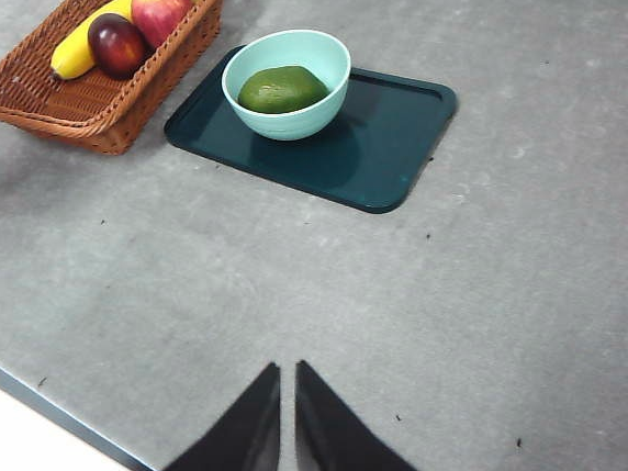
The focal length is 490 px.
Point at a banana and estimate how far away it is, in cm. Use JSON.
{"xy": [85, 41], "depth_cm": 56.4}
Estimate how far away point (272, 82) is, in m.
0.459
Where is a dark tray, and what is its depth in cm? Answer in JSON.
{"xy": [385, 141], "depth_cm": 46.6}
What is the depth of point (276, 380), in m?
0.111
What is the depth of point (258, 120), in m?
0.444
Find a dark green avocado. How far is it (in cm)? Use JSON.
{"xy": [281, 89], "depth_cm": 45.6}
